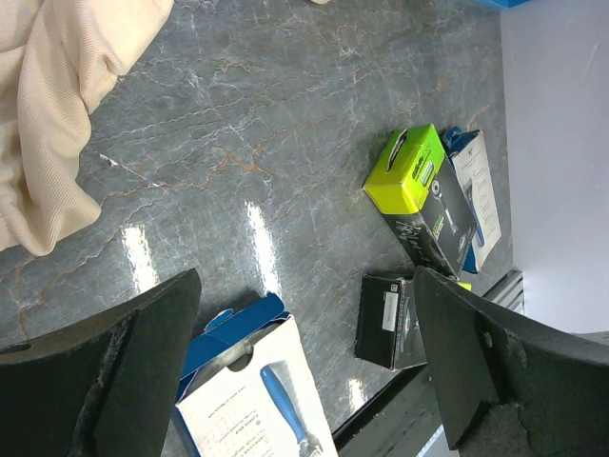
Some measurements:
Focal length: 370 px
Output the position of the white label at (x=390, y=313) relative to the camera: x, y, z in centimeters, axes x forward, y left, z up.
(39.8, -8.6, -8.9)
